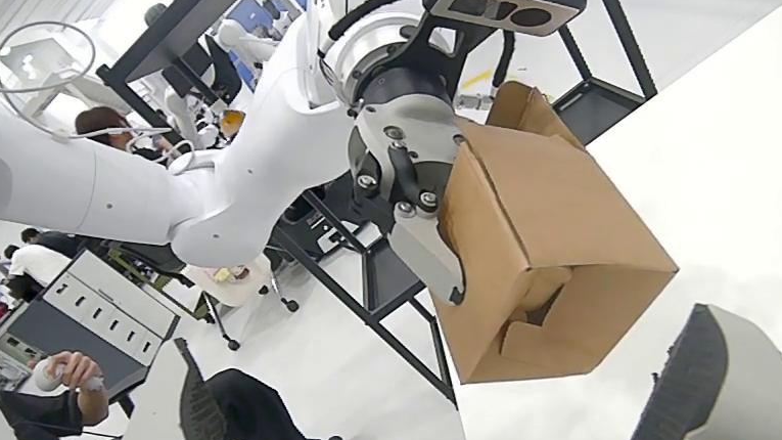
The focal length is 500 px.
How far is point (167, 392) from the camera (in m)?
0.10
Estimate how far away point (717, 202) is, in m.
0.46
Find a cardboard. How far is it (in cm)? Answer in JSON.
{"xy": [561, 262], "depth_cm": 19.4}
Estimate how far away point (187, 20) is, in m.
0.83
